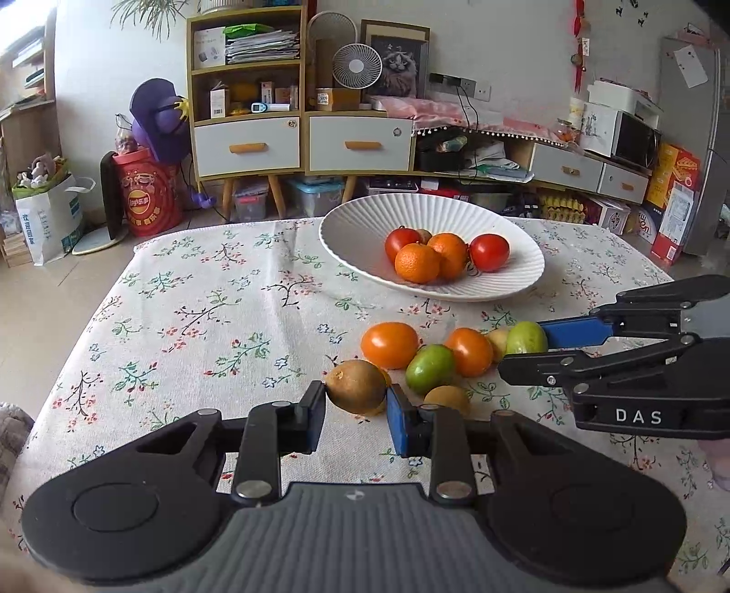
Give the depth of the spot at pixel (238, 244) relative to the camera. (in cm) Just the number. 35.8
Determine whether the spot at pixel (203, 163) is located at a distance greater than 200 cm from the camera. no
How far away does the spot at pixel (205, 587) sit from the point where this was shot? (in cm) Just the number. 3.4
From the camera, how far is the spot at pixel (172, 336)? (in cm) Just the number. 23.9
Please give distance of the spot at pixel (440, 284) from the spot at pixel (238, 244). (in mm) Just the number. 221
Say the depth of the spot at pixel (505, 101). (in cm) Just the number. 123.9
